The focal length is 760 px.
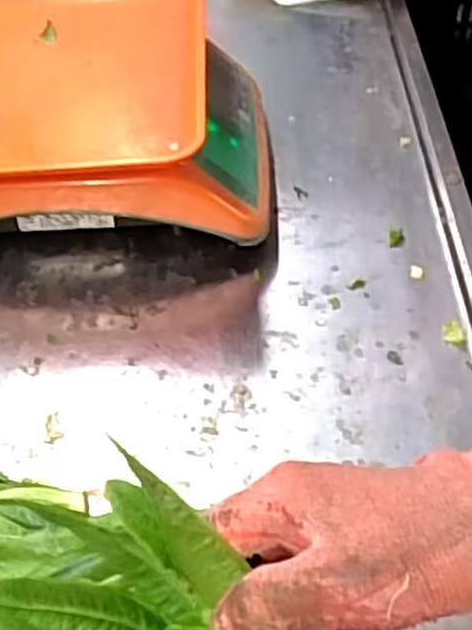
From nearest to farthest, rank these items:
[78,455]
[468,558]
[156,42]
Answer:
[468,558] → [78,455] → [156,42]

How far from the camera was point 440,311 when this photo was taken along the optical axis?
1.900ft

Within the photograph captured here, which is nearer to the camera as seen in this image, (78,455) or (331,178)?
(78,455)

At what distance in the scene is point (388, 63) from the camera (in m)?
0.81

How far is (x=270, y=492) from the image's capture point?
292 millimetres

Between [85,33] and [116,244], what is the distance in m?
0.19

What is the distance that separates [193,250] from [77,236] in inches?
3.92

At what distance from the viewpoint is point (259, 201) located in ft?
2.05

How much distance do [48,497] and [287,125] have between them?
0.43 meters

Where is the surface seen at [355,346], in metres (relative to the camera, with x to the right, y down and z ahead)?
(0.087, 0.023, 0.560)

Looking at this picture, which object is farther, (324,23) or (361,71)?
(324,23)

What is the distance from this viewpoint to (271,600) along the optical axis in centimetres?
26.9

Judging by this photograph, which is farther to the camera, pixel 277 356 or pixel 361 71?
pixel 361 71

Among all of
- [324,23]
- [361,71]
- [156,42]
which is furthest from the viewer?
[324,23]

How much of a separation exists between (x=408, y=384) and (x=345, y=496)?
0.27 meters

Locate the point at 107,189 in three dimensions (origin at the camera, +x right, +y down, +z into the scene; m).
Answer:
(-0.096, -0.094, 0.564)

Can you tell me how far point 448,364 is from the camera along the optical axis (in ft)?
1.80

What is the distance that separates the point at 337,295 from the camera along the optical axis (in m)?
0.59

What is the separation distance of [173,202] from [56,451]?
0.671 ft

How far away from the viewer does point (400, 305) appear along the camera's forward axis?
0.59 m

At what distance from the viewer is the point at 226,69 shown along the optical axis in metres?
0.70

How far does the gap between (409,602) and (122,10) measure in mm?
584

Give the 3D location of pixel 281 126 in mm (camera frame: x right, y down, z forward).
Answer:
(43, -179, 723)
